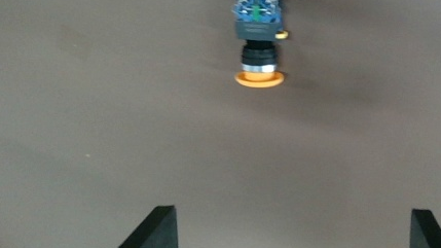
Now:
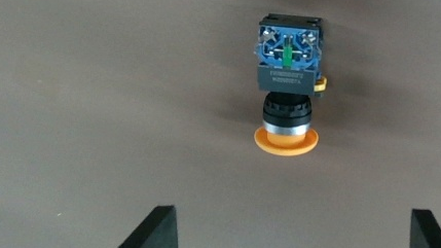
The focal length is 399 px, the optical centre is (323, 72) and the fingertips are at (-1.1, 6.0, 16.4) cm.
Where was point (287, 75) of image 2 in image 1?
[256, 26]
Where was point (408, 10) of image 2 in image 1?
out of view
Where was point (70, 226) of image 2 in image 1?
[96, 165]
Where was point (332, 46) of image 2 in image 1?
[290, 9]
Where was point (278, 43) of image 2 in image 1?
[249, 4]
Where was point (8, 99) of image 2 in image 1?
[51, 60]
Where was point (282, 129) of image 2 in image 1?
[254, 67]
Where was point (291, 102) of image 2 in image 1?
[260, 47]
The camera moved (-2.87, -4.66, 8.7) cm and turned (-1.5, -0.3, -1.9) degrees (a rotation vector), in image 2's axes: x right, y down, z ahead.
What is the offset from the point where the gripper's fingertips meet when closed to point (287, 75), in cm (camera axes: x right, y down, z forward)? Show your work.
Match in image 1: (256, 26)
Lens distortion: small
With the camera's turn undone = (256, 26) rotated by (1.5, 0.3, 1.9) degrees = (260, 13)
Parallax in y = 13 − 75 = -62 px
Pixels from centre = 13 − 72 = -59 px
Depth = (focal length × move down − pixels from centre × move ahead) / parallax = (399 × (-4.66) − (-59) × 8.7) / (-62) = (-1859.34 − (-513.3)) / (-62) = -1346.04 / (-62) = 21.7 cm
Right of the camera = (x − centre x) × depth / focal length = (287 − 323) × 21.7 / 399 = -2.0 cm
Down from the camera = (y − centre y) × depth / focal length = (75 − 72) × 21.7 / 399 = 0.2 cm
Offset = (right, down, depth) − fingertips = (-2.0, 0.2, 21.7) − (-1.1, 6.0, 16.4) = (-0.9, -5.8, 5.3) cm
Between the fingers? no
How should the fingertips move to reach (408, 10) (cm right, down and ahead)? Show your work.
Match in image 1: out of view, so can't triangulate
Depth by eye ≈ 23.1 cm
Right of the camera = (x − centre x) × depth / focal length = (408 − 323) × 23.1 / 399 = 4.9 cm
Down from the camera = (y − centre y) × depth / focal length = (10 − 72) × 23.1 / 399 = -3.6 cm
Offset = (right, down, depth) − fingertips = (4.9, -3.6, 23.1) − (-1.1, 6.0, 16.4) = (6.0, -9.6, 6.7) cm
Between the fingers? no
